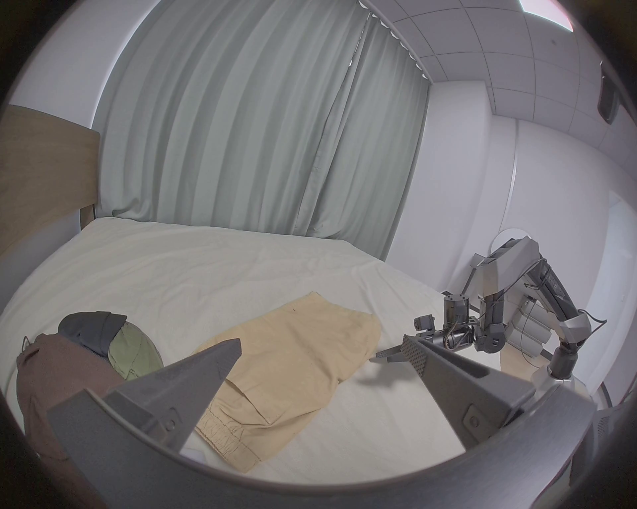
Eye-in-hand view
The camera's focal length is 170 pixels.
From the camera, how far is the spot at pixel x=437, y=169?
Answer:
roughly 66.6 inches
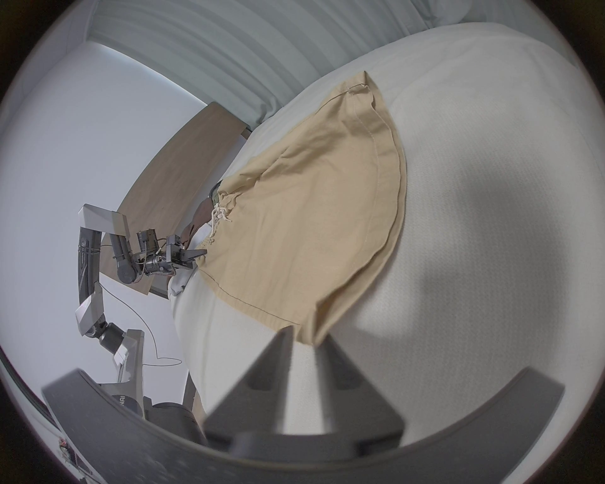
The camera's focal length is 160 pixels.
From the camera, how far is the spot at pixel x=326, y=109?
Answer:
roughly 5.5 inches
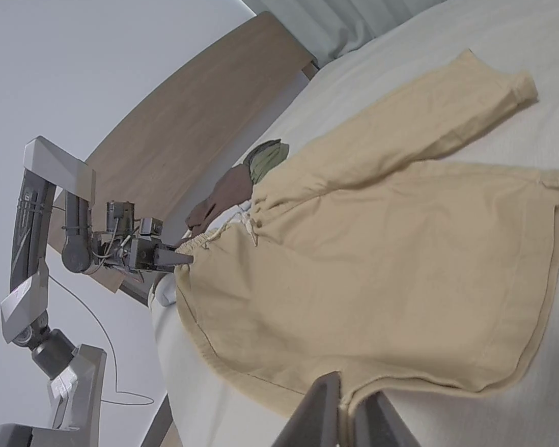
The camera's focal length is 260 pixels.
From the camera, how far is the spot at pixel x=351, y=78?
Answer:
roughly 29.1 inches
